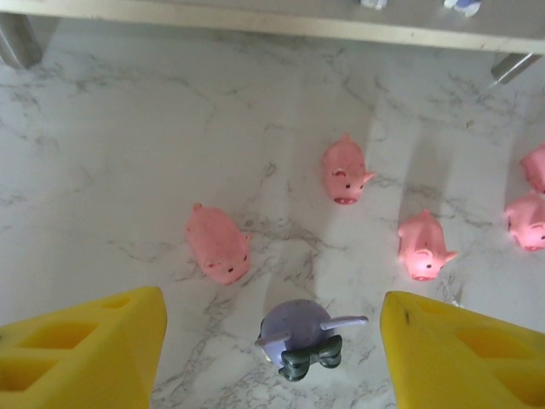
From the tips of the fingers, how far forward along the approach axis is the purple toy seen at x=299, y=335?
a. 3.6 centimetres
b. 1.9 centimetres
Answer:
a. 3.6 centimetres
